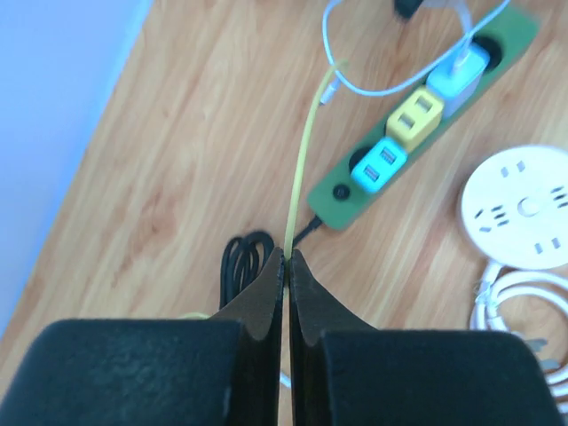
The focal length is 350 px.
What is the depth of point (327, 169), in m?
0.356
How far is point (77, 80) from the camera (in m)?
0.422
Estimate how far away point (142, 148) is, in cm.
42.9
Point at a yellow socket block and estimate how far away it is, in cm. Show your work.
Position in the image: (417, 117)
Endpoints: (395, 139), (436, 98)
Span in the image = √((436 − 395)² + (139 − 98)²) = 58 px
Actual span ≈ 4.3 cm
Distance from the camera = focal length × actual span / span in the image = 350 × 4.3 / 58 = 25.9 cm
